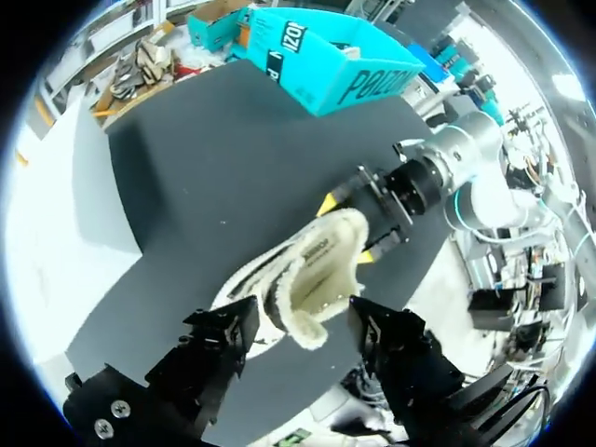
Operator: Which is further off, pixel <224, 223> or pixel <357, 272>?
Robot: pixel <357, 272>
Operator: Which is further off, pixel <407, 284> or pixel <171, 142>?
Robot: pixel <407, 284>
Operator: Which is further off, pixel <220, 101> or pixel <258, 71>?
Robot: pixel <258, 71>
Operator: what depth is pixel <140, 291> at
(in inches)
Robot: 7.9 inches
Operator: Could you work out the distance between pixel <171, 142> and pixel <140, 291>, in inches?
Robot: 9.8 inches
